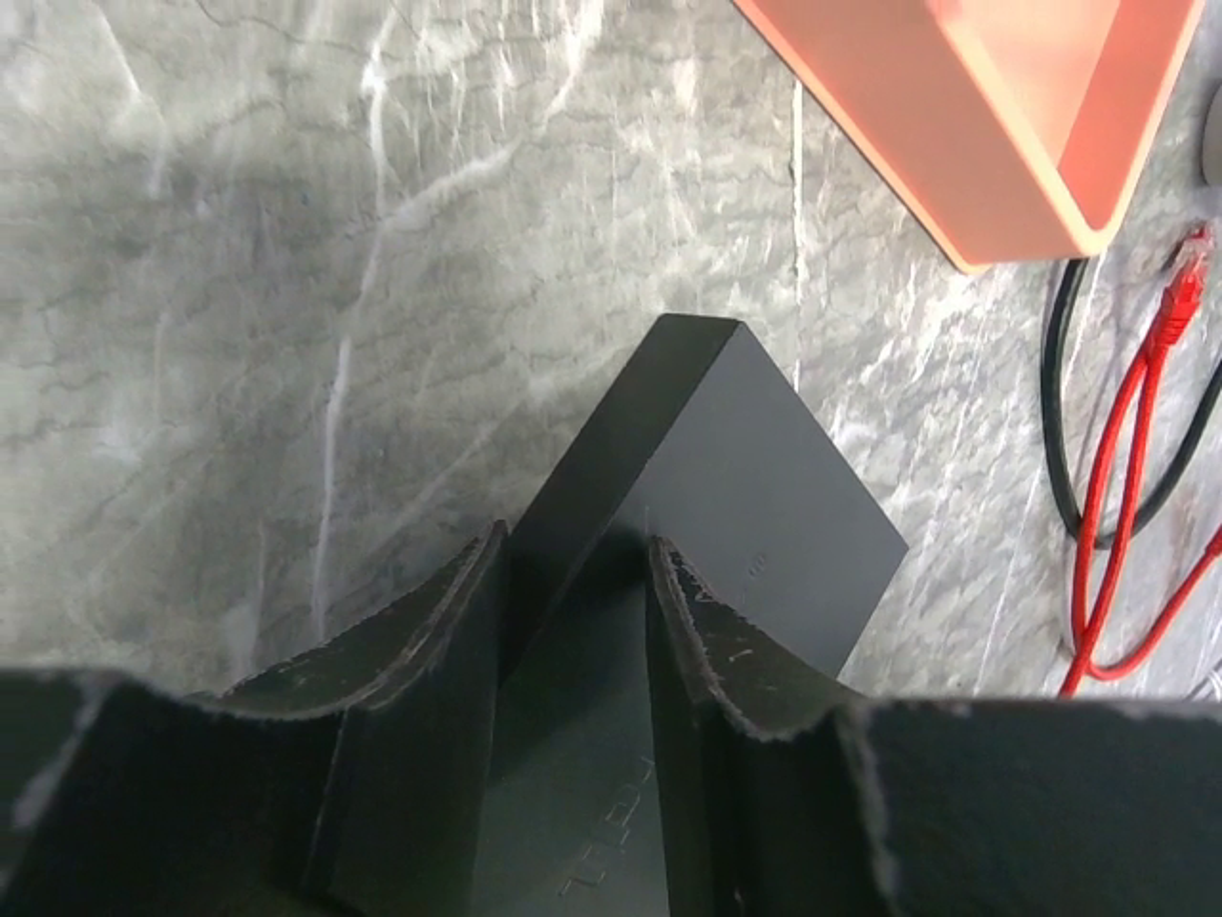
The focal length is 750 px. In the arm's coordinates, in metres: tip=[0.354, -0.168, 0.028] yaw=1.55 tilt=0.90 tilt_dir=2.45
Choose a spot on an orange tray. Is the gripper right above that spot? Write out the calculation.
Orange tray: pixel (1007, 115)
Going straight down, the gripper lands at: (578, 552)
Error right in the picture ~ 0.104 m
Error up in the picture ~ 0.092 m
Picture right, in the arm's axes = (cos(yaw), sin(yaw)) = (cos(1.55), sin(1.55)) = (0.021, 1.000)
Picture up, in the arm's axes = (-sin(yaw), cos(yaw)) = (-1.000, 0.021)
Move = error right * picture right + error up * picture up = 0.104 * (0.021, 1.000) + 0.092 * (-1.000, 0.021) = (-0.090, 0.106) m
Target = tip + move = (0.354, -0.168) + (-0.090, 0.106) = (0.264, -0.062) m
Distance to move = sqrt((-0.090)**2 + 0.106**2) = 0.139 m
Lined up (within 0.02 m)? 0.139 >= 0.02, so no
